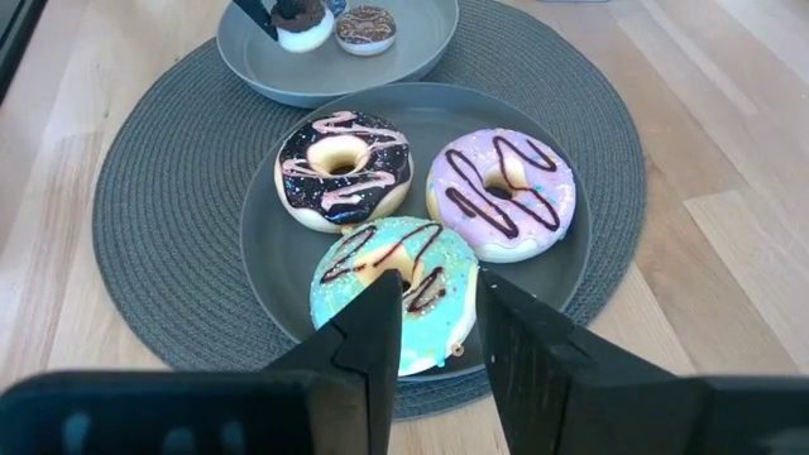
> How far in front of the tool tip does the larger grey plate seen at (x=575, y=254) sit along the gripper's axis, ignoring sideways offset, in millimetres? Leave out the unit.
101
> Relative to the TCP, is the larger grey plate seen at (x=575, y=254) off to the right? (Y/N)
Y
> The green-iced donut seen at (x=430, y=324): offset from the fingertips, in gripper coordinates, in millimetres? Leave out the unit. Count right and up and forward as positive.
[1, -43, 52]
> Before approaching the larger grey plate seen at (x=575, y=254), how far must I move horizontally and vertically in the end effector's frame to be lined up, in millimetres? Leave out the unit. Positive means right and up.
[80, -33]
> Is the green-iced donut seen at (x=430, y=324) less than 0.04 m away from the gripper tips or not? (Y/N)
N
